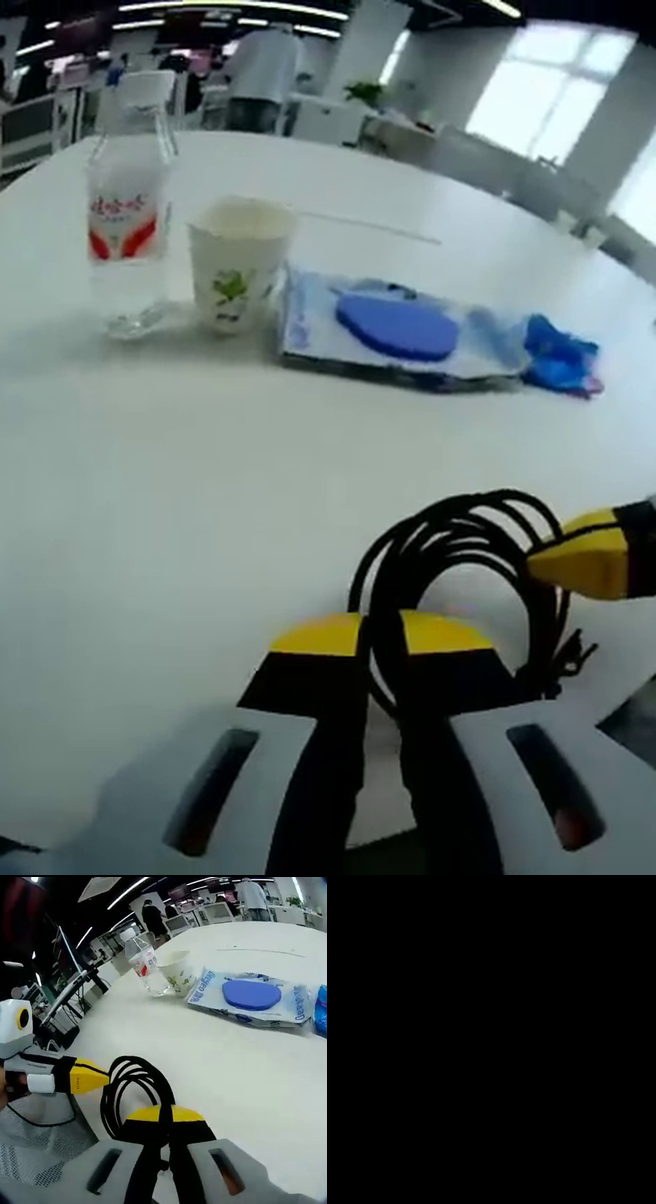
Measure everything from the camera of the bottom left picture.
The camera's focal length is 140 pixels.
Operator: Camera-to-spot at pixel (92, 990) range?
A. 190.4 cm B. 118.2 cm
Robot: A
Operator: Camera-to-spot at pixel (166, 996) range?
A. 32.4 cm B. 53.5 cm
Robot: A
Operator: Camera-to-spot at pixel (246, 1133) range?
A. 46.5 cm B. 17.1 cm C. 10.3 cm D. 28.2 cm
Robot: C
Operator: Camera-to-spot at pixel (86, 1115) range?
A. 39.5 cm B. 21.1 cm C. 73.6 cm D. 137.4 cm
Robot: B
Operator: Camera-to-spot at pixel (263, 1077) range?
A. 6.8 cm B. 12.9 cm
Robot: B
